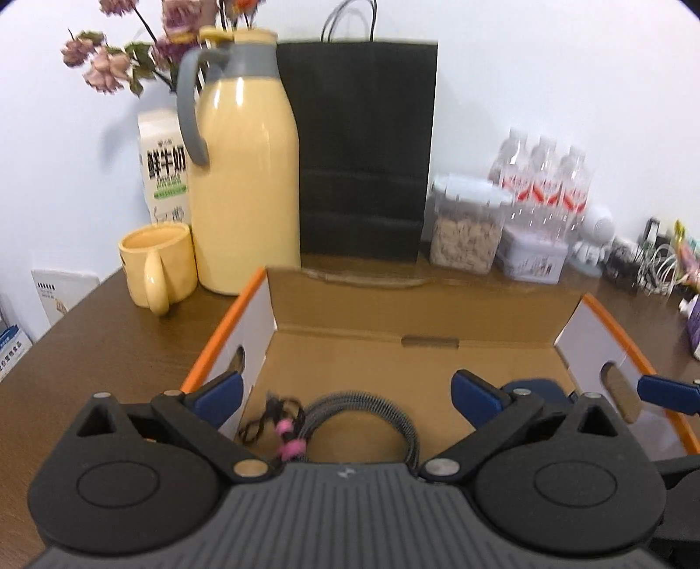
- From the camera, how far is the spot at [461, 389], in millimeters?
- about 127 mm
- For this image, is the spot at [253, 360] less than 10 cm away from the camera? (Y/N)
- N
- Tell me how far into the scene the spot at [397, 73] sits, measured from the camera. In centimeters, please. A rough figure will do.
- about 35 cm
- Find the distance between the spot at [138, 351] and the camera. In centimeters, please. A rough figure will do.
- about 27 cm
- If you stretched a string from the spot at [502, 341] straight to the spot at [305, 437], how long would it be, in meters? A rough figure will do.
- about 0.22 m
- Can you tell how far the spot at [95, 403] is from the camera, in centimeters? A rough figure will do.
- about 7 cm
